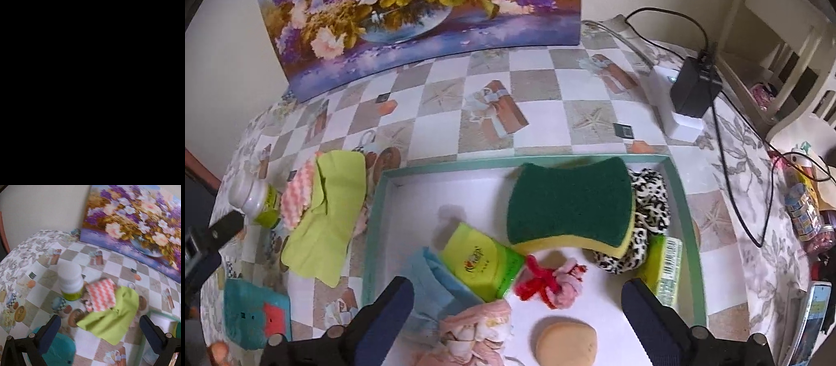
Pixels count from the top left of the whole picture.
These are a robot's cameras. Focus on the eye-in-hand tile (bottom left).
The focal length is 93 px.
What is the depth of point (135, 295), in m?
0.25
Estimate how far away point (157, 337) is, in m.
0.06
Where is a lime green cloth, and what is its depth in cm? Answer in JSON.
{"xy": [112, 318], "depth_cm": 22.8}
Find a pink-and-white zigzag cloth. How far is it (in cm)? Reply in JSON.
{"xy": [101, 294], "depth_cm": 23.4}
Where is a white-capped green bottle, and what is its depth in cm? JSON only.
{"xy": [71, 282], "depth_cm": 17.3}
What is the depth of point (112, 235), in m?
0.36
